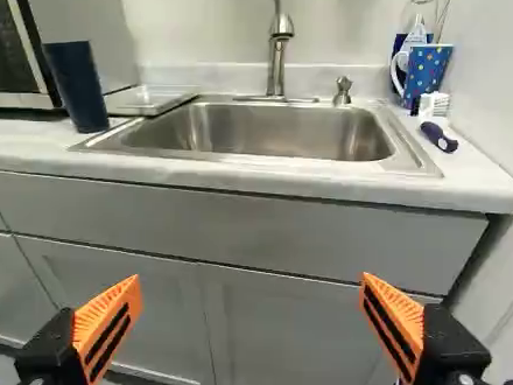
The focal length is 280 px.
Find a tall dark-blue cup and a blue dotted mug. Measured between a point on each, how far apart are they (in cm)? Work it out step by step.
Tall dark-blue cup: pixel (70, 57), depth ≈ 51.5 cm
Blue dotted mug: pixel (428, 60), depth ≈ 63.6 cm
Gap in the image plane ≈ 75.1 cm
Depth gap = 63.6 − 51.5 = 12.1 cm
Distance = √(gap in the image plane² + depth gap²) = √(75.1² + 12.1²) = 76.1 cm
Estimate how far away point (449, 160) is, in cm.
43.5
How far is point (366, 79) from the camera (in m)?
0.84
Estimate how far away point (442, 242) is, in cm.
41.7
